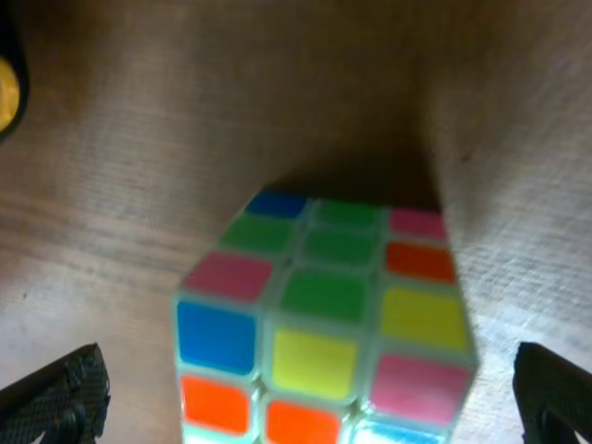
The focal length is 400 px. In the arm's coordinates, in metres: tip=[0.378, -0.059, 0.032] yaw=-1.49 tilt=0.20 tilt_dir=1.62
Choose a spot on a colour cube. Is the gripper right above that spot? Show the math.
Colour cube: at (326, 352)
Spot straight below the gripper: (298, 367)
Error right in the image ≈ 0.009 m
Error up in the image ≈ 0.020 m
Image right, in the arm's axes = (cos(yaw), sin(yaw)) = (cos(-1.49), sin(-1.49)) = (0.081, -0.997)
Image up, in the arm's axes = (-sin(yaw), cos(yaw)) = (0.997, 0.081)
Move = error right * image right + error up * image up = 0.009 * (0.081, -0.997) + 0.020 * (0.997, 0.081) = (0.021, -0.007) m
Goal = tip + move = (0.378, -0.059) + (0.021, -0.007) = (0.399, -0.066) m
Length of the move = sqrt(0.021^2 + (-0.007)^2) = 0.022 m
Lined up (within 0.02 m)? 0.022 >= 0.02, so no
